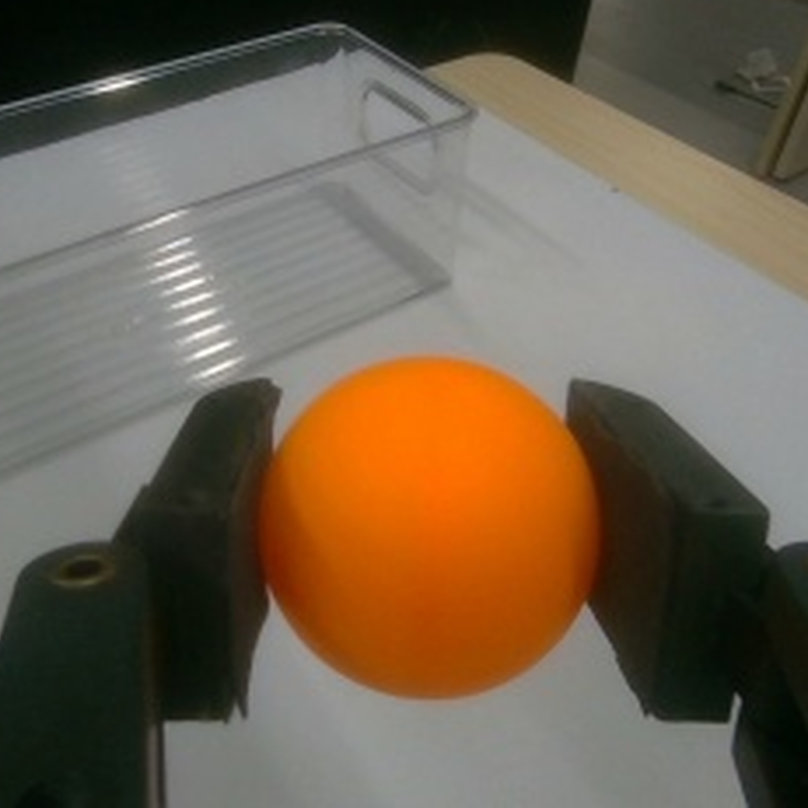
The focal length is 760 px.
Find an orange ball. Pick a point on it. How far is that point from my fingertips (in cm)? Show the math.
Where the fingertips would meet: pixel (412, 432), depth ≈ 11.2 cm
Orange ball: pixel (428, 501), depth ≈ 7.5 cm
Forward = object depth − fingertip depth = 7.5 − 11.2 = -3.7 cm
Right of the fingertips ≈ -0.1 cm
Down from the fingertips ≈ 0.5 cm
Straight-line distance = √(forward² + right² + down²) = √((-3.7)² + (-0.1)² + 0.5²) = 3.7 cm
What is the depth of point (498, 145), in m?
0.39
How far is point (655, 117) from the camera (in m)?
1.85
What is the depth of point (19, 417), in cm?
24.3
